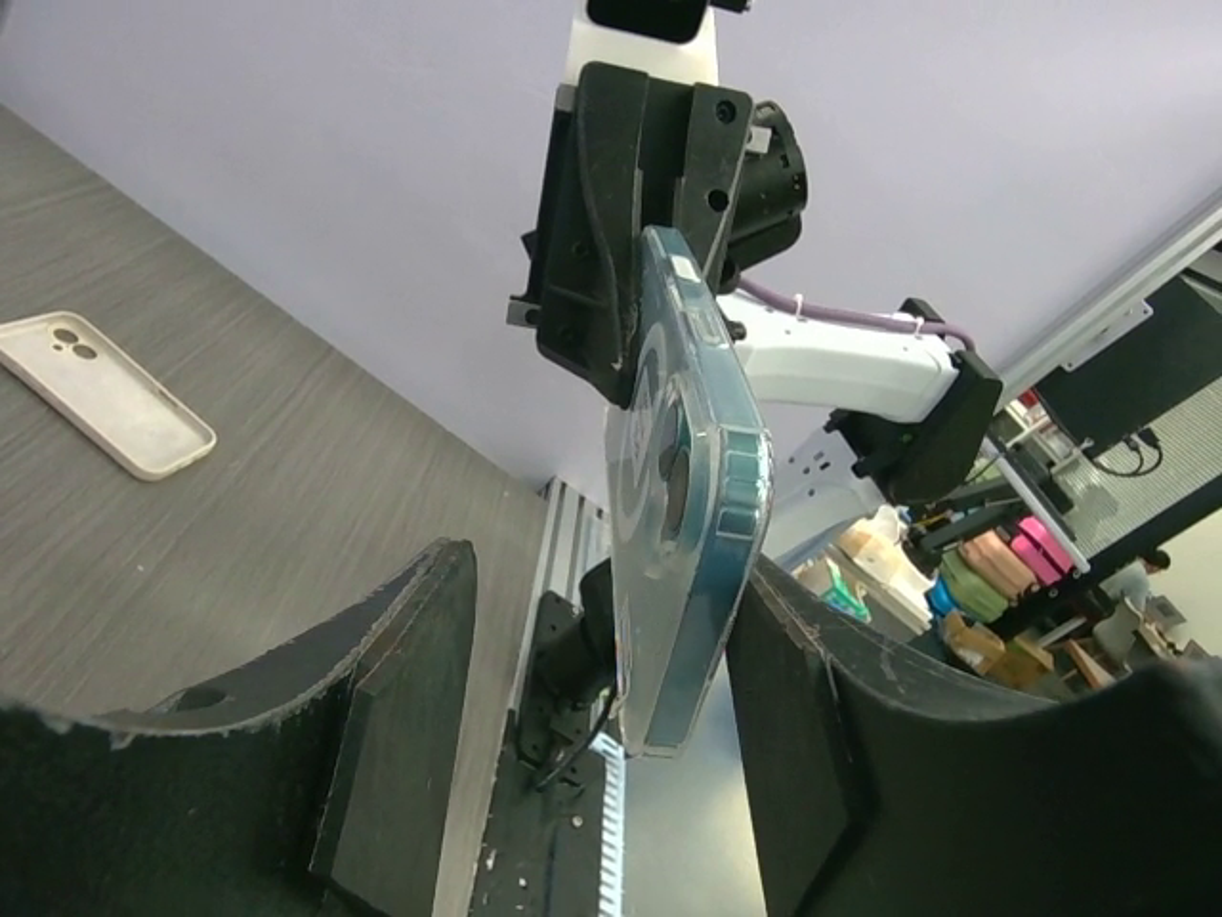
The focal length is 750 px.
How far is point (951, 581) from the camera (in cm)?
425.6
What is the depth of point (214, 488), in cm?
56.3
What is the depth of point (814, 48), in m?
0.683
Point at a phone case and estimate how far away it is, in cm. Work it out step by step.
Position in the image: (58, 352)
Opposite edges: (19, 321), (186, 463)
Apparent size = sqrt((186 - 19)^2 + (463 - 321)^2) = 219 px
True size ≈ 15.5 cm
Depth = focal length * true size / apparent size = 750 * 15.5 / 219 = 53.1 cm
